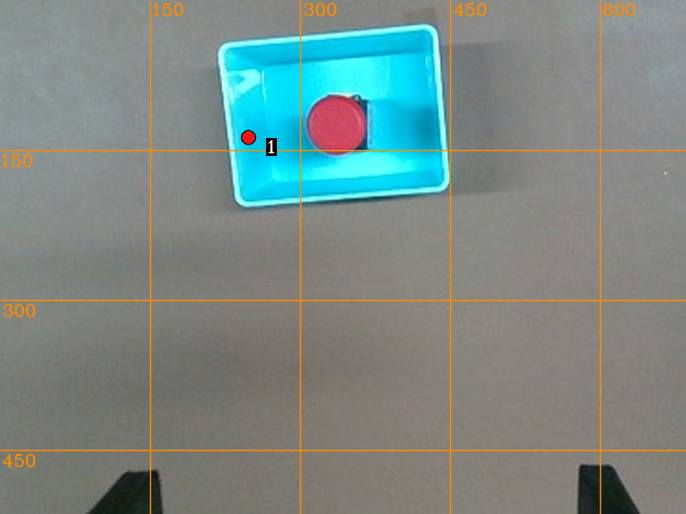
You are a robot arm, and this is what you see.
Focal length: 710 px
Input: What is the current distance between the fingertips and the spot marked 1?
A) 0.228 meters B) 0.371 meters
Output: B
